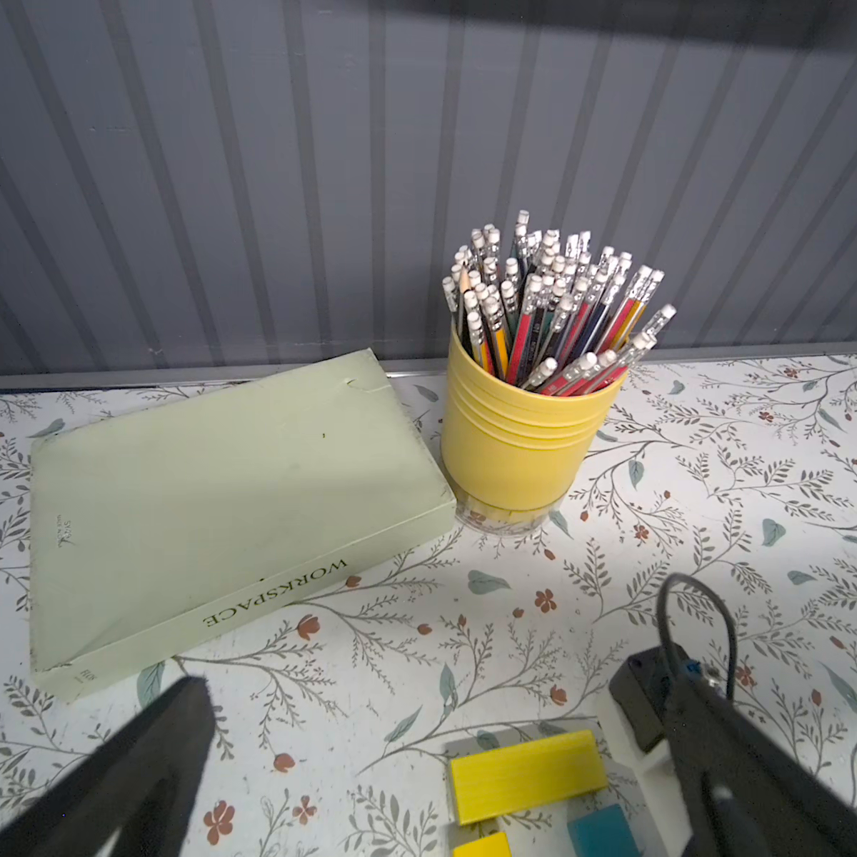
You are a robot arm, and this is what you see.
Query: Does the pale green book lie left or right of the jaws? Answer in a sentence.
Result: Measured against the claw, the pale green book lies left.
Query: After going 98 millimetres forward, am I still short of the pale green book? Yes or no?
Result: Yes
